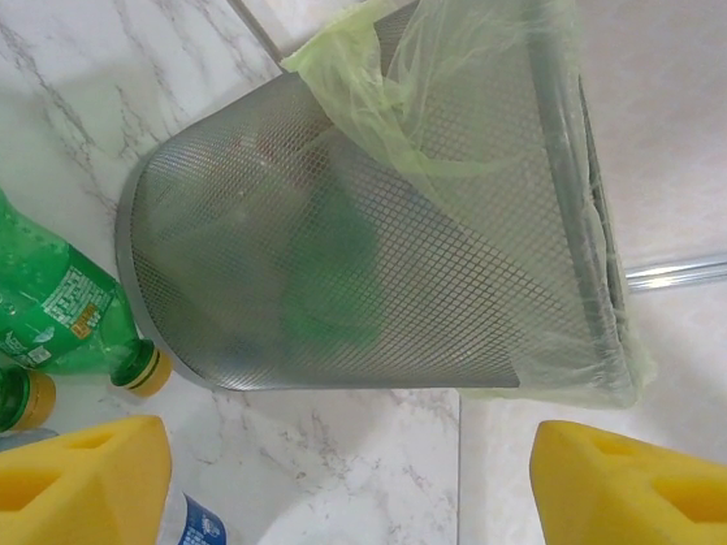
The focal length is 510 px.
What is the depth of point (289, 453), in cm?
45.9
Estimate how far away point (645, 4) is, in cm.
47.6
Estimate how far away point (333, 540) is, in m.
0.493
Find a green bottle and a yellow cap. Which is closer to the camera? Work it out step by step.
Green bottle: at (11, 281), depth ≈ 22.4 cm
Yellow cap: at (39, 407), depth ≈ 24.9 cm
Depths: 22.4 < 24.9
Closer to the camera: green bottle
